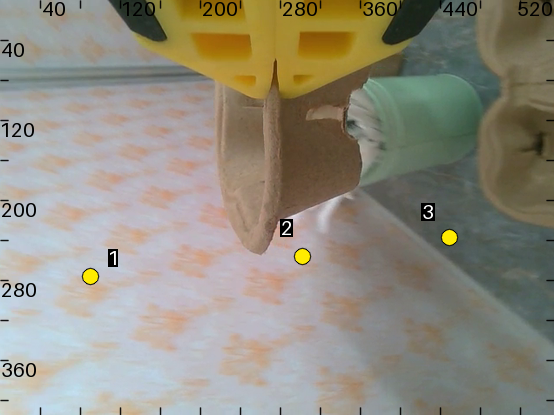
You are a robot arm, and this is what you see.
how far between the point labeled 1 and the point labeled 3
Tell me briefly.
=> approx 44 cm
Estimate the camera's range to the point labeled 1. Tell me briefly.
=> About 39 cm from the camera.
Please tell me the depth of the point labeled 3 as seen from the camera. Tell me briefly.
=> The depth is 43 cm.
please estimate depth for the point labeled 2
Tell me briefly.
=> Its depth is about 46 cm.
